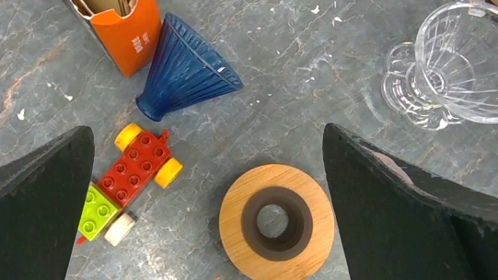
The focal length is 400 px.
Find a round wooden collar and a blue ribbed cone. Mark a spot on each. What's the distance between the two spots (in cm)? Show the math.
Round wooden collar: pixel (279, 260), depth ≈ 33.2 cm
Blue ribbed cone: pixel (192, 75), depth ≈ 33.3 cm
Difference in the image plane ≈ 17.0 cm
Depth difference = 33.3 - 33.2 = 0.1 cm
Distance = √(difference in the image plane² + depth difference²) = √(17.0² + 0.1²) = 17.0 cm
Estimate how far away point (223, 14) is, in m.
0.417
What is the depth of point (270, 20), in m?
0.417
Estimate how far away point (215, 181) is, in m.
0.372
